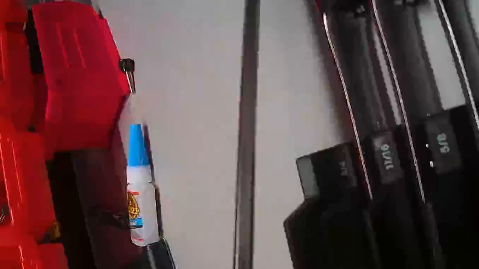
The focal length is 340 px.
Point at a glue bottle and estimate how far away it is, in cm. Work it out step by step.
Pixel: (140, 189)
Edge pixels: (135, 124), (145, 245)
Size in pixels = sqrt((145 - 135)**2 + (245 - 124)**2) = 121 px
Actual size ~ 10.7 cm
Distance from the camera = focal length * actual size / size in pixels = 340 * 10.7 / 121 = 30.1 cm
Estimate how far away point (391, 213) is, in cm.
11.3
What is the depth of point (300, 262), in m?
0.132
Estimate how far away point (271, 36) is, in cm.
17.7
